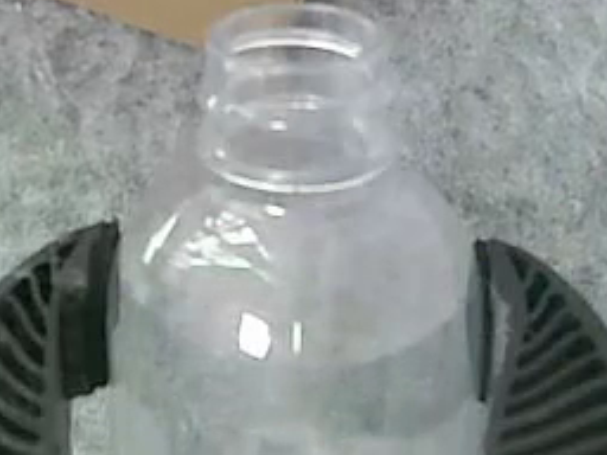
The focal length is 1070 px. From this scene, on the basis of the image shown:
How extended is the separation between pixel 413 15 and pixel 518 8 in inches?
1.12

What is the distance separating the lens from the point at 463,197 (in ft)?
0.841

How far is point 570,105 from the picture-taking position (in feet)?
0.881

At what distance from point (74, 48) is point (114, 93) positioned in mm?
15

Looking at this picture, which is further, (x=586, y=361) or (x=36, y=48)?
(x=36, y=48)

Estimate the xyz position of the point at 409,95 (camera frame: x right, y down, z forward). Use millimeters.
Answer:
(26, -33, 263)

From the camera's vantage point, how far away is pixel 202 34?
9.49 inches

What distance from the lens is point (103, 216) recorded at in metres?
0.237

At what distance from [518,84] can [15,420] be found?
0.191 m

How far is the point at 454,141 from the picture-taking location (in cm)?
26.1

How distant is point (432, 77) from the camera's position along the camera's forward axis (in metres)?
0.266

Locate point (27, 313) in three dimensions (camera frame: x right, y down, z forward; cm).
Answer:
(-3.1, 0.9, 12.1)

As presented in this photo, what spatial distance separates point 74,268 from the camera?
12.8 centimetres

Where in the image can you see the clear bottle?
[290, 404]

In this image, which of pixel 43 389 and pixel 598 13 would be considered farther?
pixel 598 13

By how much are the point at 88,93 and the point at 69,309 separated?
13.2 centimetres

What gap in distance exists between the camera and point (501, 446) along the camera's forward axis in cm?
10.3
